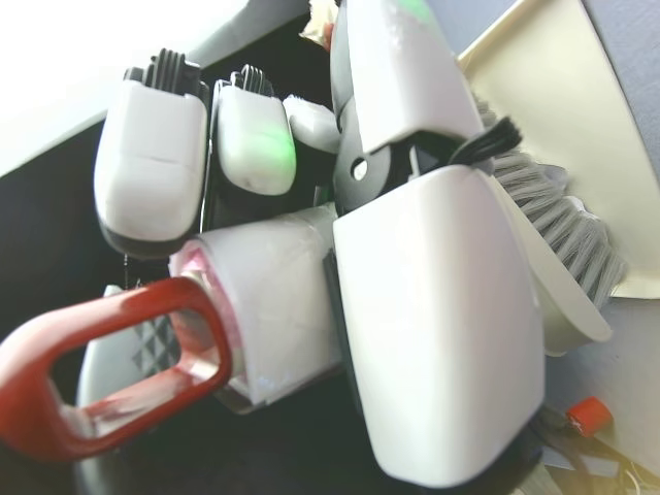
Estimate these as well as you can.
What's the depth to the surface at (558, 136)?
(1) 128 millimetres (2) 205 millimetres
(2)
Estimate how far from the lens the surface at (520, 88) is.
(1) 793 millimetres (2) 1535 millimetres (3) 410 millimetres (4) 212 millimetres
(4)
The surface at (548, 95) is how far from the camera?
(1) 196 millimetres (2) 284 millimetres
(1)
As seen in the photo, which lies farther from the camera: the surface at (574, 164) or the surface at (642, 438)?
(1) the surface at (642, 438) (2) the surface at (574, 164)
(1)
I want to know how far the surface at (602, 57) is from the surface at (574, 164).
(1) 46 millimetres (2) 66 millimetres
(2)
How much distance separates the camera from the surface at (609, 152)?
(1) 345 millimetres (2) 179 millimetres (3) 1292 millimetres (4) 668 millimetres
(2)
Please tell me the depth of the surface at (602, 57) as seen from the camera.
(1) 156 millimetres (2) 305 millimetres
(1)
